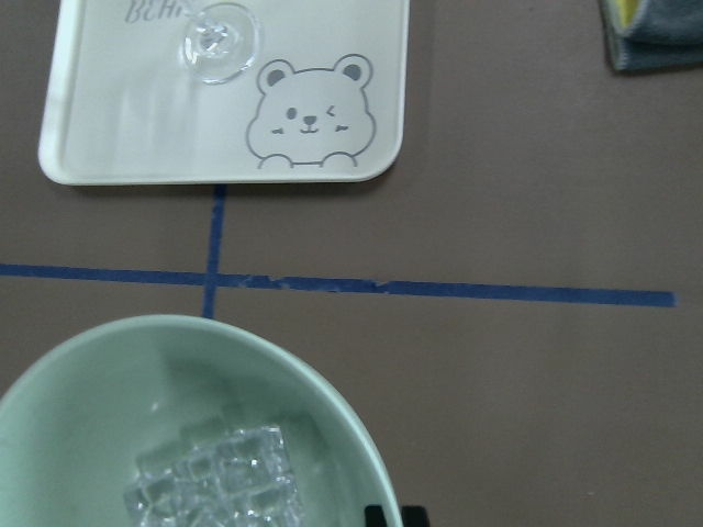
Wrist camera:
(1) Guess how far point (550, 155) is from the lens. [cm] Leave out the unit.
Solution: 35.5
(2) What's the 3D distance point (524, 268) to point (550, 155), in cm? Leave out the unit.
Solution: 8.2
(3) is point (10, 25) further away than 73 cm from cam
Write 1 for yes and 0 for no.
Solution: 0
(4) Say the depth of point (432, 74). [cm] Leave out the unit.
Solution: 38.1
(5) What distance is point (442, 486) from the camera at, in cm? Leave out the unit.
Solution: 34.2
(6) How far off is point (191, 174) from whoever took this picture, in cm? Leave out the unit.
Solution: 40.9
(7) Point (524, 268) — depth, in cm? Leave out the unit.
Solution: 34.8
